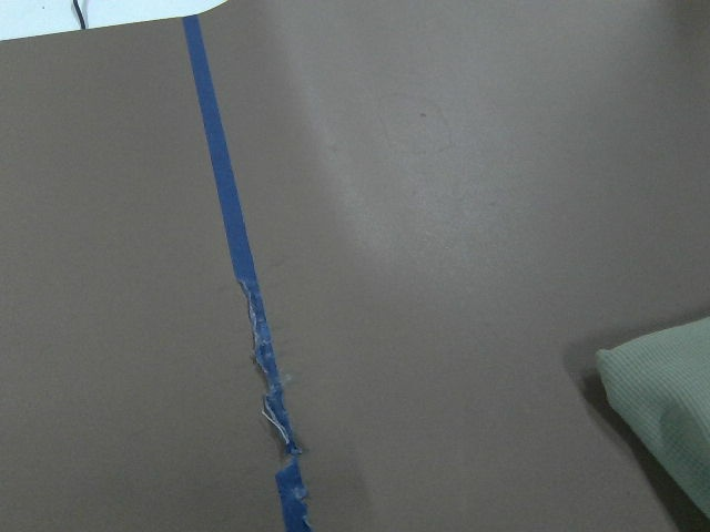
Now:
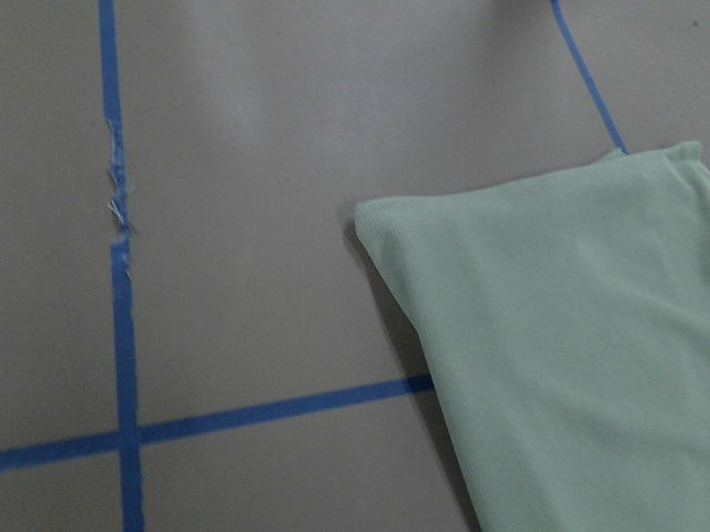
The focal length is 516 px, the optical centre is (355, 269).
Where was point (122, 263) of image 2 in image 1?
[296, 504]
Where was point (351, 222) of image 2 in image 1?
[591, 378]
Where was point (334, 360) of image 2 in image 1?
out of view
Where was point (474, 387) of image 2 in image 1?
out of view
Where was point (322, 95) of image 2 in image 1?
[499, 190]
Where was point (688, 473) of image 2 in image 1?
out of view
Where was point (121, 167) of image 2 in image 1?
[268, 348]
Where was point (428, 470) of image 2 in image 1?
out of view
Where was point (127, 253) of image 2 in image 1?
[299, 485]
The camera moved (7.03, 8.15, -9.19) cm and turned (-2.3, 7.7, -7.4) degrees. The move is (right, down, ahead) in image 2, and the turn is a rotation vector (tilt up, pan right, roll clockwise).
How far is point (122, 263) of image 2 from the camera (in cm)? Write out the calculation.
Match in image 1: (296, 504)
Lens distortion: small
Corrected for the turn = (296, 504) rotated by (2.3, -7.7, 7.4) degrees = (197, 472)
Parallax in y = 472 - 263 = 209 px
Pixels from centre = 472 - 269 = 203 px
Depth = (focal length × move down - pixels from centre × move ahead) / parallax = (516 × 8.15 - 203 × (-9.19)) / 209 = (4205.4 - (-1865.57)) / 209 = 6070.97 / 209 = 29.0 cm
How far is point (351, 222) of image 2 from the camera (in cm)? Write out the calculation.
Match in image 1: (591, 378)
Lens distortion: small
Corrected for the turn = (591, 378) rotated by (2.3, -7.7, 7.4) degrees = (497, 375)
Parallax in y = 375 - 222 = 153 px
Pixels from centre = 375 - 269 = 106 px
Depth = (focal length × move down - pixels from centre × move ahead) / parallax = (516 × 8.15 - 106 × (-9.19)) / 153 = (4205.4 - (-974.14)) / 153 = 5179.54 / 153 = 33.9 cm
